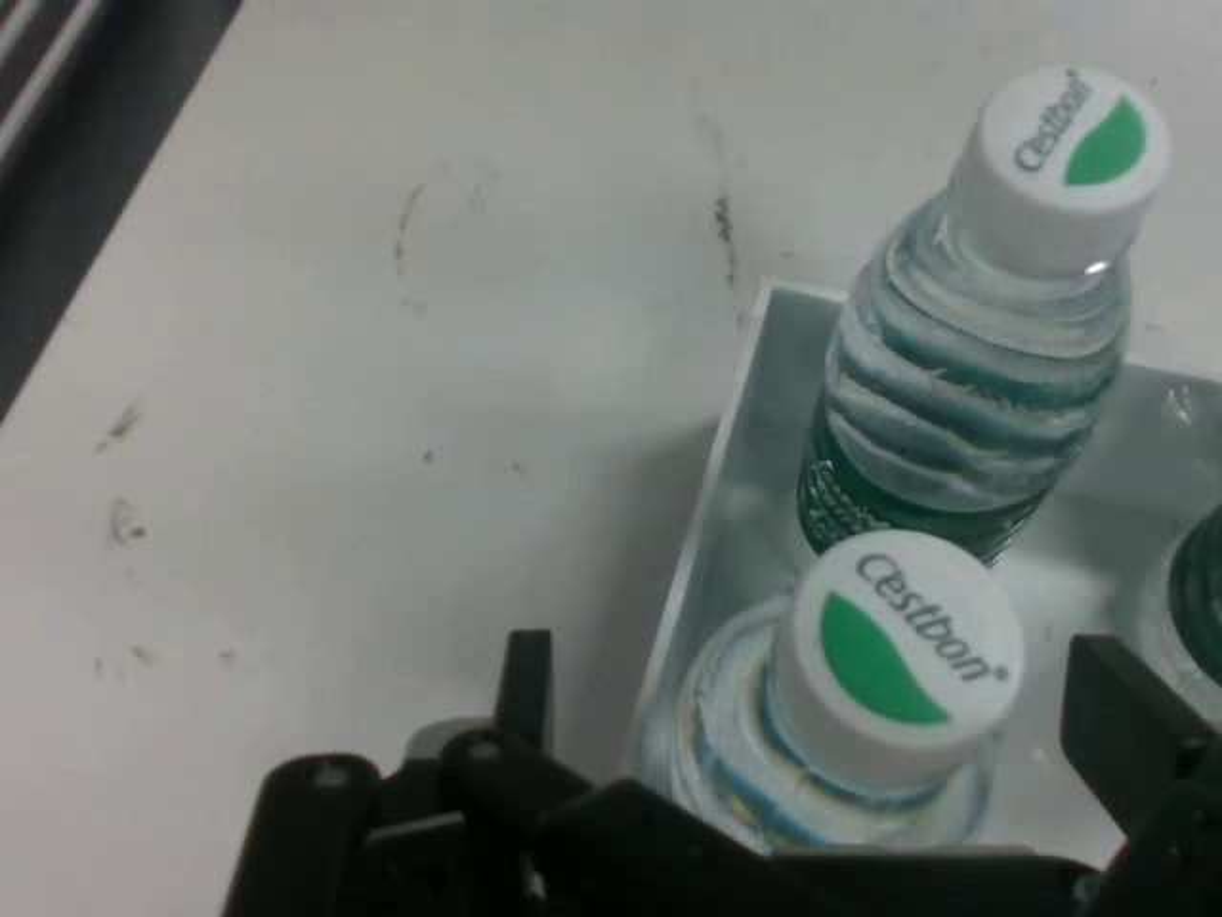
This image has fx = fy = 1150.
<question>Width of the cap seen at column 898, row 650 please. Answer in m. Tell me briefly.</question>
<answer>It's about 0.031 metres across.</answer>
